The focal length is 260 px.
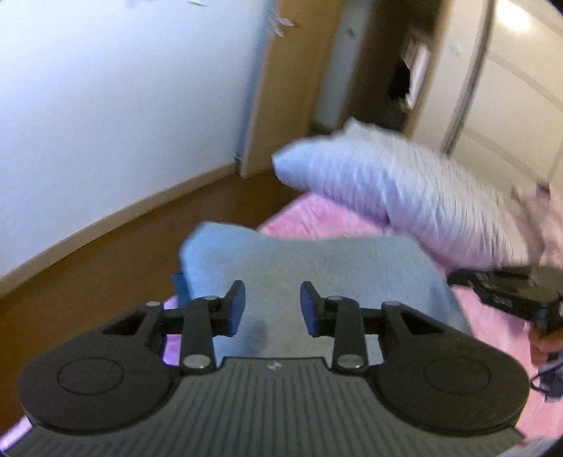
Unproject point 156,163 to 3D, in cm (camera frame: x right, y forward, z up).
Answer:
(-59.7, 115.7, 30.4)

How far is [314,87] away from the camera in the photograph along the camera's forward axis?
1.851 metres

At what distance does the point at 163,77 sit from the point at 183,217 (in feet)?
2.261

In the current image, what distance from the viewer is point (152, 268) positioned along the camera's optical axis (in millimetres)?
993

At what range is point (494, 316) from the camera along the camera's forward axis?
0.426 meters

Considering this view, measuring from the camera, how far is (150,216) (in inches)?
47.82

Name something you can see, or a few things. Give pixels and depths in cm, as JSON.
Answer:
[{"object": "brown floor", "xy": [106, 253], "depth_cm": 97.6}]

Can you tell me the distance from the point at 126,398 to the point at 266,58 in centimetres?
161.9

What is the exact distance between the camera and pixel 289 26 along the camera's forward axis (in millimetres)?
1276

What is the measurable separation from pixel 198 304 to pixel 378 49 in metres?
3.095

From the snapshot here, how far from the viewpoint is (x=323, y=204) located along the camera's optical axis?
21.77 inches

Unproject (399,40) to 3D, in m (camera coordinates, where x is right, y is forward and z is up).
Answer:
(1.247, 2.026, 1.933)

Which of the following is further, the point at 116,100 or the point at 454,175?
the point at 116,100

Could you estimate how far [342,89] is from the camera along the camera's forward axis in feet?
8.085

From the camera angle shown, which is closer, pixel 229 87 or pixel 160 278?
pixel 160 278

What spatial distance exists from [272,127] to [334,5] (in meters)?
1.134

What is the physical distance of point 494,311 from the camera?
0.437 metres

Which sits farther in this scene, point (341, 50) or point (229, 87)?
point (341, 50)
